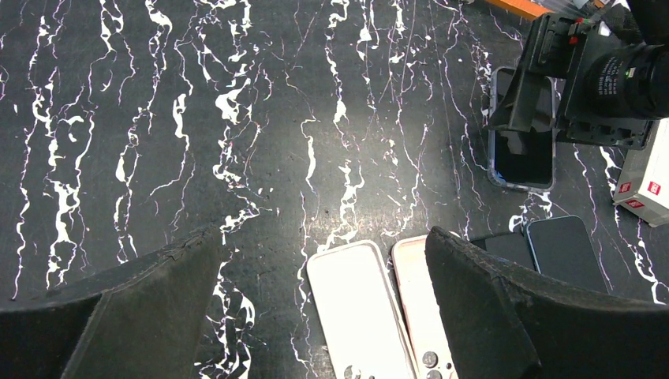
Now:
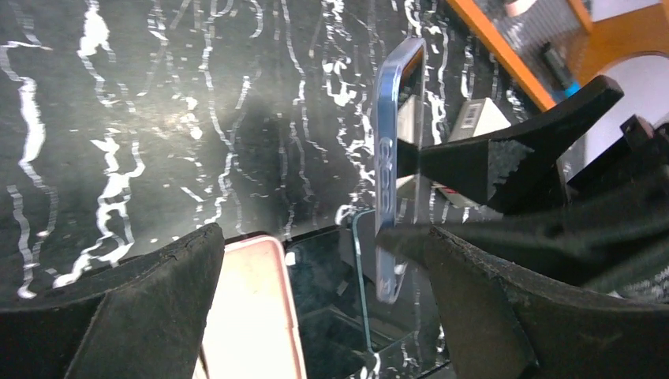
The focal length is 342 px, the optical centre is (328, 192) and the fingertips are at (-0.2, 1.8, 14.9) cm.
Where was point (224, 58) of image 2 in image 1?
[410, 115]
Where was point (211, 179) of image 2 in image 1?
[405, 191]
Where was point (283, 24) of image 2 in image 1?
[448, 89]
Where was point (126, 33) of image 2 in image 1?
[355, 108]
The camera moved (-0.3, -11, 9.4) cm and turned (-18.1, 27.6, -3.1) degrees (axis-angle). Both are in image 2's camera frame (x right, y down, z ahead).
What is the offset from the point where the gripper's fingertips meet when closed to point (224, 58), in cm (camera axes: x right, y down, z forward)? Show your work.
In image 1: (410, 115)
Lens distortion: small
Without the rotation = (410, 115) rotated by (18.1, -27.6, 3.1) degrees = (248, -13)
Disparity in y = -13 - 58 = -71 px
Pixels from centre = -13 - 192 = -205 px
Depth = (focal length × move down - pixels from centre × move ahead) / disparity = (342 × (-11) - (-205) × 9.4) / (-71) = (-3762 - (-1927)) / (-71) = -1835 / (-71) = 25.8 cm
Right of the camera = (x - centre x) × depth / focal length = (224 - 328) × 25.8 / 342 = -7.8 cm
Down from the camera = (y - centre y) × depth / focal length = (58 - 192) × 25.8 / 342 = -10.1 cm
From the fingertips = (right, down, depth) - fingertips = (-7.8, -10.1, 25.8) - (-0.2, 1.8, 14.9) = (-7.6, -11.9, 10.9) cm
Would the fingertips close on that exact spot? no
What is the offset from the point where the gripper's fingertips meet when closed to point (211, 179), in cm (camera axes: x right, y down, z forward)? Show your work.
In image 1: (405, 191)
Lens distortion: small
Without the rotation = (405, 191) rotated by (18.1, -27.6, 3.1) degrees = (238, 76)
Disparity in y = 76 - 179 = -103 px
Pixels from centre = 76 - 192 = -116 px
Depth = (focal length × move down - pixels from centre × move ahead) / disparity = (342 × (-11) - (-116) × 9.4) / (-103) = (-3762 - (-1090.4)) / (-103) = -2671.6 / (-103) = 25.9 cm
Right of the camera = (x - centre x) × depth / focal length = (211 - 328) × 25.9 / 342 = -8.9 cm
Down from the camera = (y - centre y) × depth / focal length = (179 - 192) × 25.9 / 342 = -1.0 cm
From the fingertips = (right, down, depth) - fingertips = (-8.9, -1.0, 25.9) - (-0.2, 1.8, 14.9) = (-8.7, -2.8, 11.0) cm
Would the fingertips close on that exact spot? no
